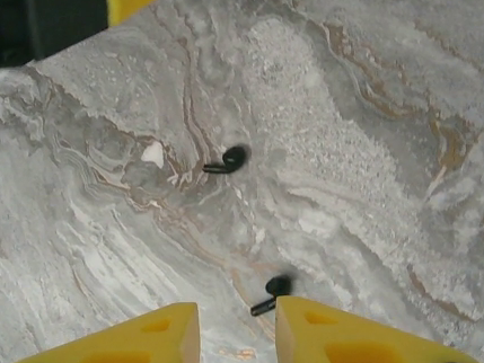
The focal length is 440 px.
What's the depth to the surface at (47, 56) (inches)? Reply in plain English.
I'd say 7.1 inches.
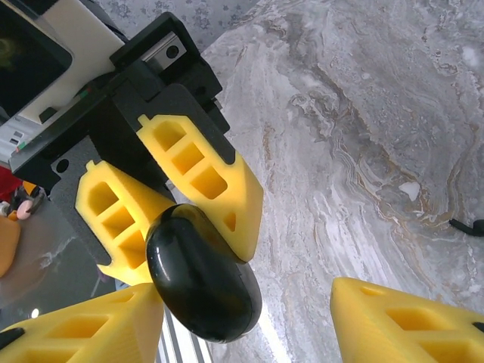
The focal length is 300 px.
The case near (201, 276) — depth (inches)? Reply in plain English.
I'd estimate 3.3 inches.
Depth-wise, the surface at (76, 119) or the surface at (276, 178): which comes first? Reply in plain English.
the surface at (76, 119)
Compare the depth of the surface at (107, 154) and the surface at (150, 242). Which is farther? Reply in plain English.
The surface at (107, 154), it's more distant.
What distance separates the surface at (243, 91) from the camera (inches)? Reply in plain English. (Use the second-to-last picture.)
Maybe 12.0 inches.
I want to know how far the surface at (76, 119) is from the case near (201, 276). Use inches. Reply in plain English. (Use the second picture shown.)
It's about 3.3 inches.
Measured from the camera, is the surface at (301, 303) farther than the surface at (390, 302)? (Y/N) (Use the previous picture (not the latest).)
N
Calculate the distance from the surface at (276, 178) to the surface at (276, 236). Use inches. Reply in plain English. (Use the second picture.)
About 3.3 inches.
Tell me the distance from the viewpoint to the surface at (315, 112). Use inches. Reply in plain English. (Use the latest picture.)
It's 16.5 inches away.
